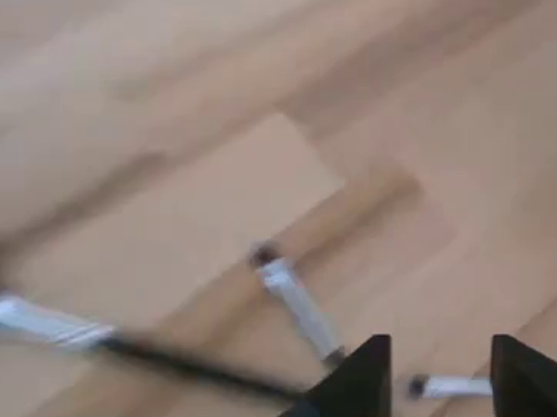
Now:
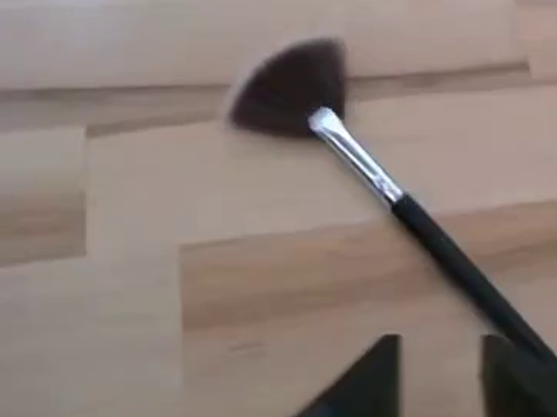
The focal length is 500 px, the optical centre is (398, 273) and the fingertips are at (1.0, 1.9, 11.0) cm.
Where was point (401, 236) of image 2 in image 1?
[125, 367]
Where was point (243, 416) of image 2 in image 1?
out of view
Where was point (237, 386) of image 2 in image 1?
out of view
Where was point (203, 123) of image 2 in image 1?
out of view
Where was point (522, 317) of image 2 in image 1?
[261, 371]
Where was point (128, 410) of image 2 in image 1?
out of view
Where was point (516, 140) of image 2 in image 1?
[180, 228]
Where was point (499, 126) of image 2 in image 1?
[159, 223]
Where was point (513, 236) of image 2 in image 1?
[220, 311]
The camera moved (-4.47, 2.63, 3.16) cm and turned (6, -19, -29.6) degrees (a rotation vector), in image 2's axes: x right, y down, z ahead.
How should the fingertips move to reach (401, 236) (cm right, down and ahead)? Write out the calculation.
Match in image 1: (125, 367)
Lens distortion: small
Corrected for the turn = (125, 367) rotated by (-6, 19, 29.6) degrees = (284, 313)
Disparity in x = 284 − 401 = -117 px
Pixels from centre = 284 − 398 = -114 px
Depth = (focal length × move right − pixels from centre × move ahead) ÷ disparity = (500 × (-4.47) − (-114) × 3.16) ÷ (-117) = (-2235 − (-360.24)) ÷ (-117) = -1874.76 ÷ (-117) = 16.0 cm
Right of the camera = (x − centre x) × depth ÷ focal length = (401 − 398) × 16.0 ÷ 500 = 0.1 cm
Down from the camera = (y − centre y) × depth ÷ focal length = (236 − 273) × 16.0 ÷ 500 = -1.2 cm
Offset = (right, down, depth) − fingertips = (0.1, -1.2, 16.0) − (1.0, 1.9, 11.0) = (-0.9, -3.1, 5.0) cm
Between the fingers? no
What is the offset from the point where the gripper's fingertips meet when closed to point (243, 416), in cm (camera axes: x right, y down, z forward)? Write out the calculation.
Match in image 1: out of view, so can't triangulate
Depth ≈ 14.4 cm
Right of the camera = (x − centre x) × depth ÷ focal length = (243 − 398) × 14.4 ÷ 500 = -4.5 cm
Down from the camera = (y − centre y) × depth ÷ focal length = (416 − 273) × 14.4 ÷ 500 = 4.1 cm
Offset = (right, down, depth) − fingertips = (-4.5, 4.1, 14.4) − (1.0, 1.9, 11.0) = (-5.5, 2.2, 3.4) cm
Between the fingers? no
